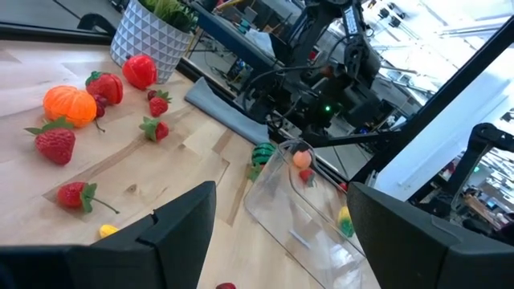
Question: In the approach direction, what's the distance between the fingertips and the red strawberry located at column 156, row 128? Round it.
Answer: I'd say 0.22 meters.

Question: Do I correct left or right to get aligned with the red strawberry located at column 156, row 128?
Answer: It's left for the red strawberry located at column 156, row 128.

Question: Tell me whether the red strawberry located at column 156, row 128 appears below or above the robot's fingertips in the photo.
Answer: The red strawberry located at column 156, row 128 appears above the robot's fingertips in the photo.

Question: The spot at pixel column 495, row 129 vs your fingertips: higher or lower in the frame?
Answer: The spot at pixel column 495, row 129 is higher in the frame.

